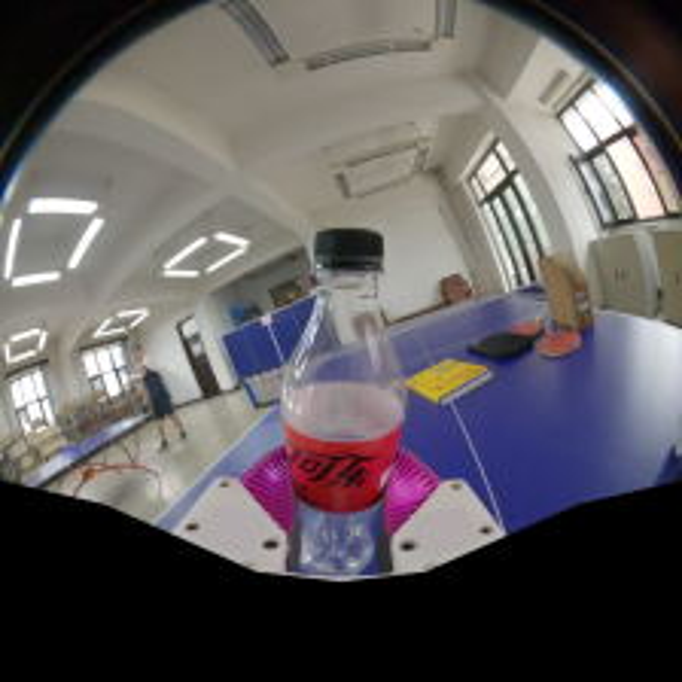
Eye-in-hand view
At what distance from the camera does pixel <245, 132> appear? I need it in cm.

238.1 centimetres

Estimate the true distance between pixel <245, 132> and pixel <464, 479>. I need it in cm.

375.3 centimetres

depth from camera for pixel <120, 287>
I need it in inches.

174.3 inches

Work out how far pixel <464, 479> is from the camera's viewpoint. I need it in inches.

13.9 inches

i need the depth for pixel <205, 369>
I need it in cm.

772.9 centimetres

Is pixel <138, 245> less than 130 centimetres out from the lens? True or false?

false

